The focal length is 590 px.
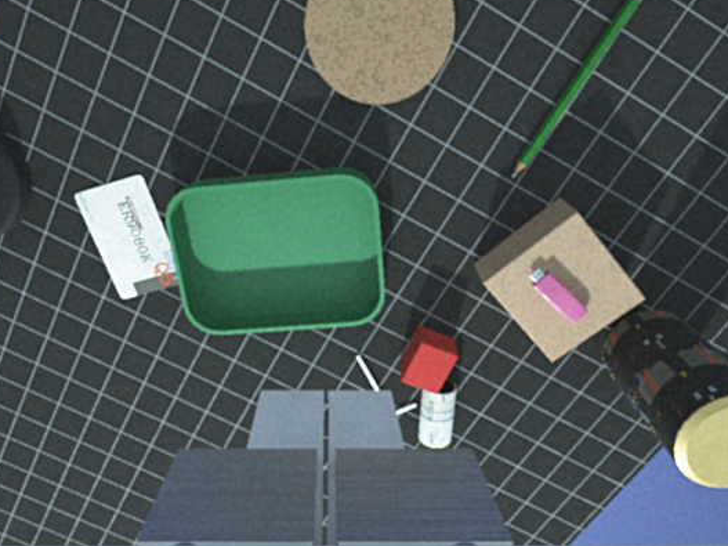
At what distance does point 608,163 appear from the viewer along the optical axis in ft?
1.352

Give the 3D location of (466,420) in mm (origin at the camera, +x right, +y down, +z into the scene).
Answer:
(84, 122, 487)

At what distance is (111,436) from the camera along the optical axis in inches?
19.47

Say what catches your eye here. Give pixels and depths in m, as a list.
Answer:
- tray [278, 250]: 0.431 m
- pencil [585, 71]: 0.384 m
- block [427, 360]: 0.434 m
- coaster [379, 26]: 0.377 m
- hex key [376, 386]: 0.472 m
- box [572, 264]: 0.398 m

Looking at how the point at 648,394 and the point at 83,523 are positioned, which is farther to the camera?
the point at 83,523

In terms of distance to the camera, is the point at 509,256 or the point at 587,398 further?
the point at 587,398

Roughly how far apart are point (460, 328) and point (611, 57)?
21.0 cm

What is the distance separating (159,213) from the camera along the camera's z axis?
16.70 inches

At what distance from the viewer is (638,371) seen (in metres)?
0.405

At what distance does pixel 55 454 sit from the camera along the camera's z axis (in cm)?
50.2

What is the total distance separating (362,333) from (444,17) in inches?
9.03

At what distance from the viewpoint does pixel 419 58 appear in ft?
1.259

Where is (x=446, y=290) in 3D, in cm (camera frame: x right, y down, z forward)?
(6.2, 1.4, 44.6)

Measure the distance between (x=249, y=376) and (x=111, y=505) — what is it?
19.4 centimetres

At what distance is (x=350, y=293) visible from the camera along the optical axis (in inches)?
17.46

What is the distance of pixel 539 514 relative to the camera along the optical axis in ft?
1.713

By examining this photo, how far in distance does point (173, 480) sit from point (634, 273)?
420 millimetres

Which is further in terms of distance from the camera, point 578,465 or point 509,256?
point 578,465
